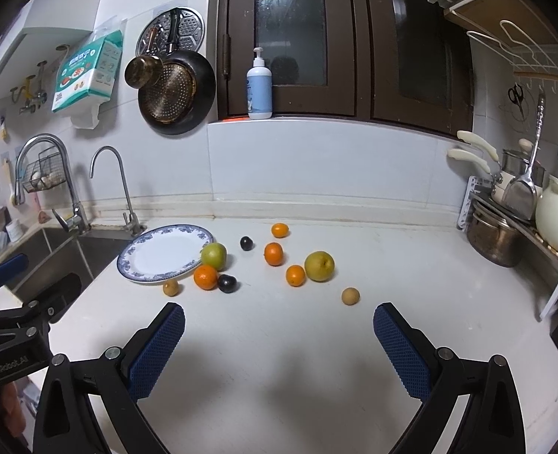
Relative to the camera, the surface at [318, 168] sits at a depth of 53.4 cm.
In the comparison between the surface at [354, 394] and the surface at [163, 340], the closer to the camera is the surface at [163, 340].
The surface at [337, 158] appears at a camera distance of 51.8 cm.
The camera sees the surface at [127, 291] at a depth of 33.1 cm.
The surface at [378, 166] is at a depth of 51.4 cm.
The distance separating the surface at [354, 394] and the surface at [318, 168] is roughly 47.0 cm.
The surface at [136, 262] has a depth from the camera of 40.5 cm.
